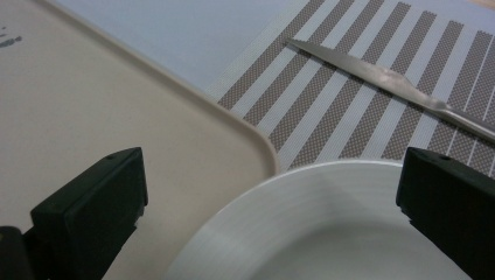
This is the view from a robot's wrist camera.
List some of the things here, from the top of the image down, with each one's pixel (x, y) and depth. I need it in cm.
- silver metal knife: [385, 78], 18.9 cm
- beige tray: [71, 98], 18.3 cm
- striped placemat: [311, 111], 17.9 cm
- white plate: [337, 219], 12.0 cm

